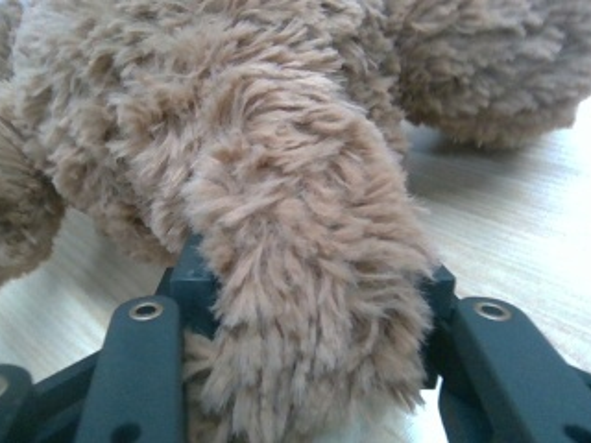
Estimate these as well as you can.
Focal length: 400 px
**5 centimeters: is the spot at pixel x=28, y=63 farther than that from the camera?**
Yes.

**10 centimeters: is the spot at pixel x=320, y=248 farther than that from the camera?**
No.

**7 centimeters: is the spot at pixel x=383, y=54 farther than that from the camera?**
Yes.

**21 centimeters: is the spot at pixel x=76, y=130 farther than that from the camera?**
No.

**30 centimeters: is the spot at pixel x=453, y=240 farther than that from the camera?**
No.

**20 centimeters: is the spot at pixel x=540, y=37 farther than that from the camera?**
No.

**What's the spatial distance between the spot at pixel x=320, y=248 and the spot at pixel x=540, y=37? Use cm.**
9.2 centimeters.

